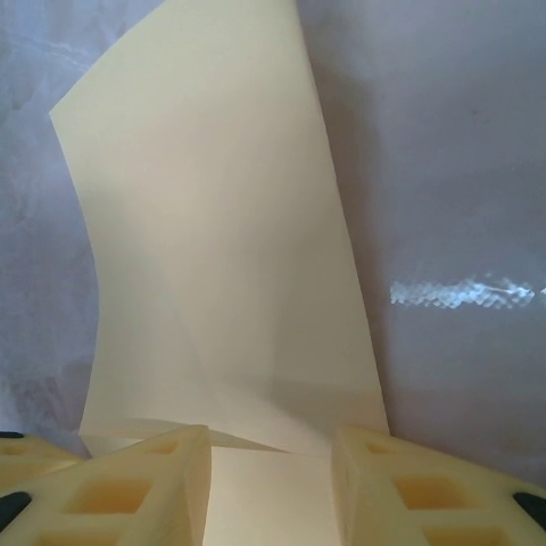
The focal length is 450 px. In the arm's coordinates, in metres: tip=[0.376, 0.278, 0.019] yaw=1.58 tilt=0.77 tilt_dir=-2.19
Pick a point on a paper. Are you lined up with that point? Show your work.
Paper: at (214, 250)
Where the gripper would land, going straight down: (302, 432)
Gap right in the picture ≈ -0.026 m
Gap up in the picture ≈ 0.042 m
Picture right, in the arm's axes = (cos(yaw), sin(yaw)) = (cos(1.58), sin(1.58)) = (-0.009, 1.000)
Picture up, in the arm's axes = (-sin(yaw), cos(yaw)) = (-1.000, -0.009)
Move = gap right * picture right + gap up * picture up = -0.026 * (-0.009, 1.000) + 0.042 * (-1.000, -0.009) = (-0.042, -0.026) m
New position = tip + move = (0.376, 0.278) + (-0.042, -0.026) = (0.334, 0.252) m
Distance to move = sqrt((-0.042)^2 + (-0.026)^2) = 0.049 m
Lined up (within 0.02 m)? 0.049 >= 0.02, so no
